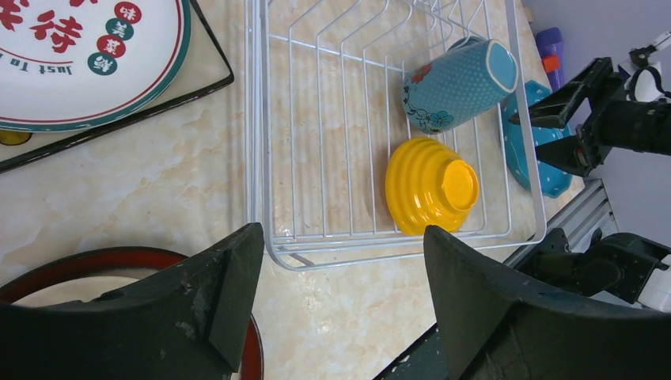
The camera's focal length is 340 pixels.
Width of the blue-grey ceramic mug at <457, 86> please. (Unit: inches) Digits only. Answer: 2.9
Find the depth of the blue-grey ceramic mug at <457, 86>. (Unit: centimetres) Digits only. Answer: 34.1
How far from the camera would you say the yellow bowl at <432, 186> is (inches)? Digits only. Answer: 13.8
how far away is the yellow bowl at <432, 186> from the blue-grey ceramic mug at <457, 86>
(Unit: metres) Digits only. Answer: 0.103
